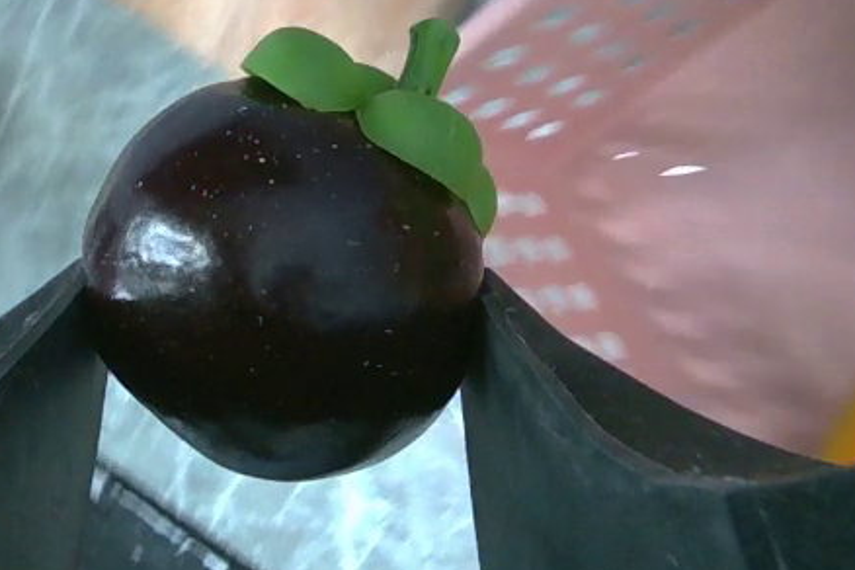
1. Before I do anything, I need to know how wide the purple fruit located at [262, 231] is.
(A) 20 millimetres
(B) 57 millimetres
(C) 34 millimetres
B
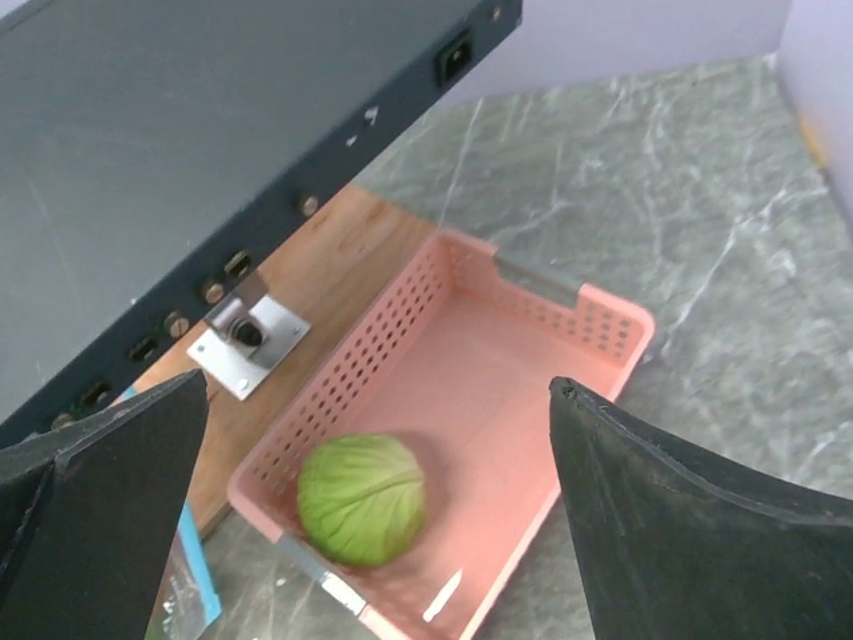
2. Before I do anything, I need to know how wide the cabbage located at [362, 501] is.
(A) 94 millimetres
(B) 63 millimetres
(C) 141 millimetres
A
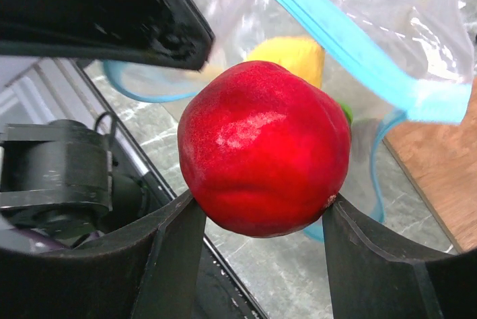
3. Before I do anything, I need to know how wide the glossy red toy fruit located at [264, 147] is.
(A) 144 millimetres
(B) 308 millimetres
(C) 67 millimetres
C
